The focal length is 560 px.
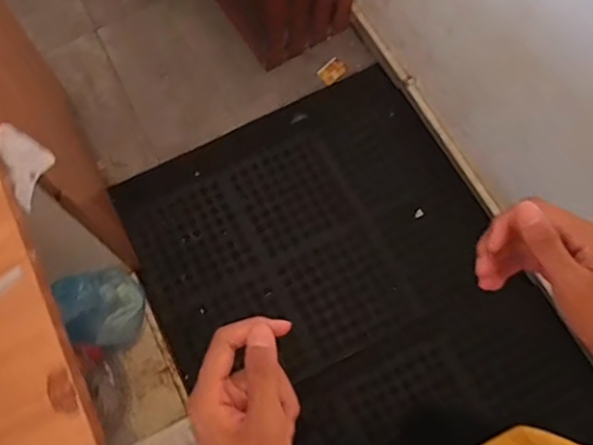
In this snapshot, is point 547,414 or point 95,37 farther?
point 95,37

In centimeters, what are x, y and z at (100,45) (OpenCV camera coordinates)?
(-63.6, -57.4, 170.5)

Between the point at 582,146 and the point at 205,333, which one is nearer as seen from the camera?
the point at 582,146

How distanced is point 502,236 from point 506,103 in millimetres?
984

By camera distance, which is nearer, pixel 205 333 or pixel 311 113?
pixel 205 333

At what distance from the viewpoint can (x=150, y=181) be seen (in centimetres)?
151.9

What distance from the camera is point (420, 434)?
4.659ft

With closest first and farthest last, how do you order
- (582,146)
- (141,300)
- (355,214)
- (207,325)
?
(582,146), (141,300), (207,325), (355,214)

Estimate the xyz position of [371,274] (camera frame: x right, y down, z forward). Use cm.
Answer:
(19.5, 13.8, 156.4)

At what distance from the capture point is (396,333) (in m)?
1.506

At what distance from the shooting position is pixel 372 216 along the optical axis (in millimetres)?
1620

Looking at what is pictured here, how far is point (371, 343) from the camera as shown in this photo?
149.6cm

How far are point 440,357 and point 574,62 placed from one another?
767mm

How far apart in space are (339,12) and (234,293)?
89.6 cm

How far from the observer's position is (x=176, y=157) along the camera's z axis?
63.30 inches

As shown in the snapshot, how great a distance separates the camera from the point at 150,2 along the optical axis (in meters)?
1.744

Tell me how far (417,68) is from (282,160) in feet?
1.461

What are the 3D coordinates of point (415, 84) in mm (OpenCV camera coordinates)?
(325, -389, 1582)

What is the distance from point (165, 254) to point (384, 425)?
69.9cm

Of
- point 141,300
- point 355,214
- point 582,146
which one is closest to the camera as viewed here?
point 582,146

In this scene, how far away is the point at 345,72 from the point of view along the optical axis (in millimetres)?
1716

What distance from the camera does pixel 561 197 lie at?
4.242 ft

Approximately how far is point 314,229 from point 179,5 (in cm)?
85.6
